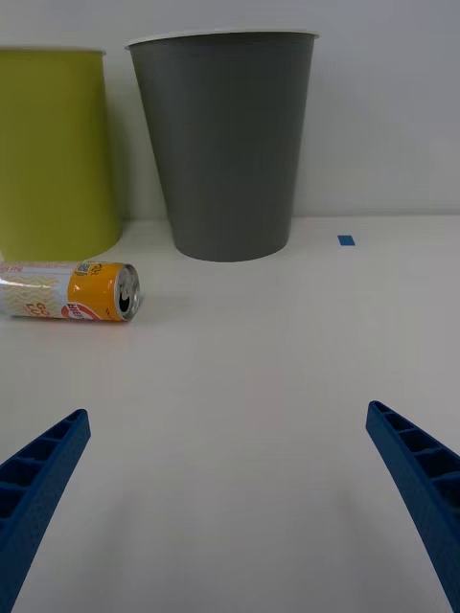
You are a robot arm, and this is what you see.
How far is the surface at [231, 225] from where the picture was taken?
A: 43 centimeters
B: 71 centimeters
A: 43 centimeters
Depth reading at the surface at [130, 342]?
A: 150 centimeters
B: 70 centimeters
C: 32 centimeters
C: 32 centimeters
Give me the direct distance from the surface at [171, 104] to the surface at [61, 204].
A: 17 centimeters
B: 9 centimeters
A: 17 centimeters
Between the surface at [388, 277] and the surface at [157, 386], how far is it?
A: 13 centimeters
B: 6 centimeters
C: 28 centimeters
D: 3 centimeters
C: 28 centimeters
Depth comparison between the surface at [61, 204] and the surface at [171, 104]: which is farther?
A: the surface at [61, 204]
B: the surface at [171, 104]
A: the surface at [61, 204]
closer one? the surface at [388, 277] / the surface at [261, 344]
A: the surface at [388, 277]
B: the surface at [261, 344]
B: the surface at [261, 344]
